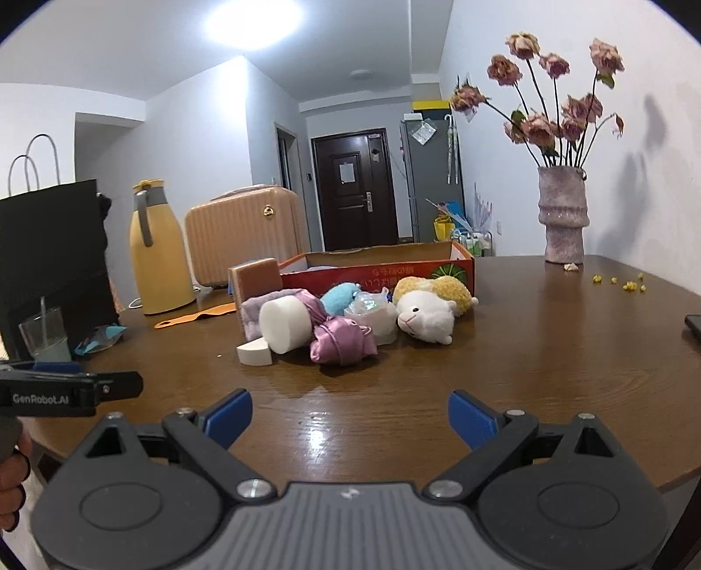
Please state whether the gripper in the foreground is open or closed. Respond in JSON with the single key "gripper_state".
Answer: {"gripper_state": "open"}
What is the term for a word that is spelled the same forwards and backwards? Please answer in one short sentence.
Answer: Such a word is called a palindrome.
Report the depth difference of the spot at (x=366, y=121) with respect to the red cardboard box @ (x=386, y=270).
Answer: 3.76 m
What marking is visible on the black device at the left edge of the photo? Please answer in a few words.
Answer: White lettering reading "GenRobot.AI".
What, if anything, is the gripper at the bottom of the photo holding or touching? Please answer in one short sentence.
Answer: The gripper is not holding or touching anything.
